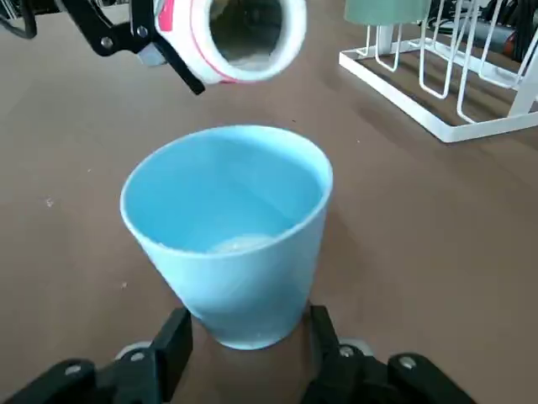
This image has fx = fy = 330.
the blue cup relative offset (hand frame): left by 1 cm, up by 5 cm, forward by 1 cm
